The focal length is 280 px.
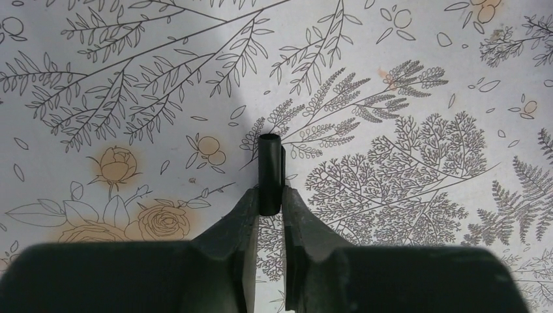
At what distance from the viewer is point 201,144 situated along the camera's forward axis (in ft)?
0.444

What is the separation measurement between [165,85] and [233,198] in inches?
2.57

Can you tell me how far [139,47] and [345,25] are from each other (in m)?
0.088

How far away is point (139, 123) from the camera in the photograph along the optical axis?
12.7 cm

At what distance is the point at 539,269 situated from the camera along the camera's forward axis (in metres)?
0.213

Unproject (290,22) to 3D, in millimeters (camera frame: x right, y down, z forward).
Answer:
(5, -58, 119)

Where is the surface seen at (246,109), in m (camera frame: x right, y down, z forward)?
(-0.015, -0.023, 0.131)

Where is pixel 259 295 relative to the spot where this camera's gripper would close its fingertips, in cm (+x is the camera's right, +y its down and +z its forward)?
(-1.0, 7.0, 3.3)

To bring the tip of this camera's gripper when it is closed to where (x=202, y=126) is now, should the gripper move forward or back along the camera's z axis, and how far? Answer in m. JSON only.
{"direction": "back", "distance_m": 0.018}

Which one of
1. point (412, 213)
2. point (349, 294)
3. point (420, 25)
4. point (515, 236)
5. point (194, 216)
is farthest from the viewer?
point (515, 236)

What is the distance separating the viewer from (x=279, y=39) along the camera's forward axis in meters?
0.121

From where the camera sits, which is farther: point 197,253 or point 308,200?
point 308,200

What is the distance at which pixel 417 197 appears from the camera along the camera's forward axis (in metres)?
0.167

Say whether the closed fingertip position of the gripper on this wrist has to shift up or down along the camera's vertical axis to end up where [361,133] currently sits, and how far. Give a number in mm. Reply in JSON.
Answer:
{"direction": "up", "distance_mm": 32}

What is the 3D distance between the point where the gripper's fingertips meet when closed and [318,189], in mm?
25

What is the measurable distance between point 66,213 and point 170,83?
0.285ft

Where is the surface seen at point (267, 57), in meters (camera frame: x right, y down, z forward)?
(-0.004, -0.045, 0.123)

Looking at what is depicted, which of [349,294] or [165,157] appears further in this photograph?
[165,157]

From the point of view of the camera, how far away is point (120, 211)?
14.3 cm

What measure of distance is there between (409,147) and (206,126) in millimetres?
108

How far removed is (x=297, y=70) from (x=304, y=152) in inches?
1.63

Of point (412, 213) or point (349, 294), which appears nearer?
point (349, 294)

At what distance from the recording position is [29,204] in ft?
0.443

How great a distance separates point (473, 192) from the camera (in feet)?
0.564

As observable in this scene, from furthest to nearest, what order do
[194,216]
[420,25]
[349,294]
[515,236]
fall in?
[515,236] > [194,216] > [420,25] > [349,294]

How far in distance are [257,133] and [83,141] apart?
3.12 inches

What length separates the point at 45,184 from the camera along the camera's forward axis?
0.434 feet
